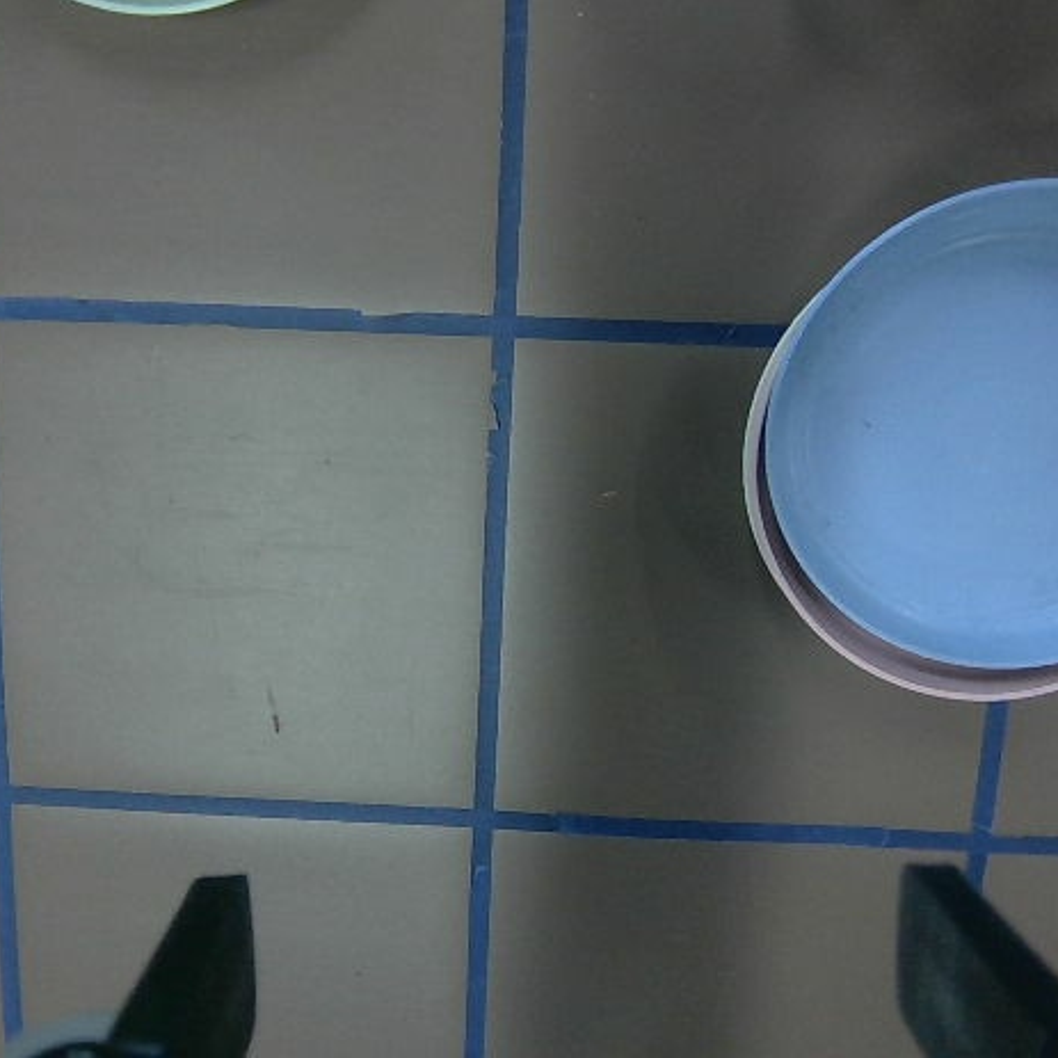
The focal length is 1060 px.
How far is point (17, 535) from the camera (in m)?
0.51
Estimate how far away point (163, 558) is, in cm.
50.4
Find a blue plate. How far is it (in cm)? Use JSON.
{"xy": [990, 423], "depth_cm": 47.1}
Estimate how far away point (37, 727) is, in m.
0.52
